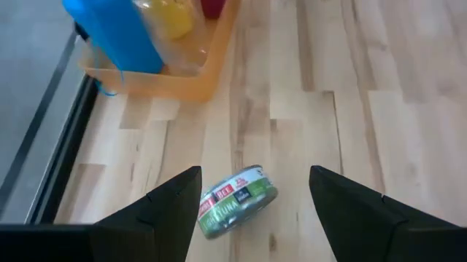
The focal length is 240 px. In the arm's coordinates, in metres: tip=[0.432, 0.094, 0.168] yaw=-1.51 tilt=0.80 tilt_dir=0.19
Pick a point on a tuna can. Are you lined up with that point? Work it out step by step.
Tuna can: pixel (235, 201)
Spot straight below the gripper: (264, 210)
Error right in the picture ~ -0.024 m
Error up in the picture ~ 0.004 m
Picture right, in the arm's axes = (cos(yaw), sin(yaw)) = (cos(-1.51), sin(-1.51)) = (0.061, -0.998)
Picture up, in the arm's axes = (-sin(yaw), cos(yaw)) = (0.998, 0.061)
Move = error right * picture right + error up * picture up = -0.024 * (0.061, -0.998) + 0.004 * (0.998, 0.061) = (0.003, 0.024) m
New position = tip + move = (0.432, 0.094) + (0.003, 0.024) = (0.435, 0.118) m
Distance to move = sqrt(0.003**2 + 0.024**2) = 0.024 m
Lined up (within 0.02 m)? 0.024 >= 0.02, so no
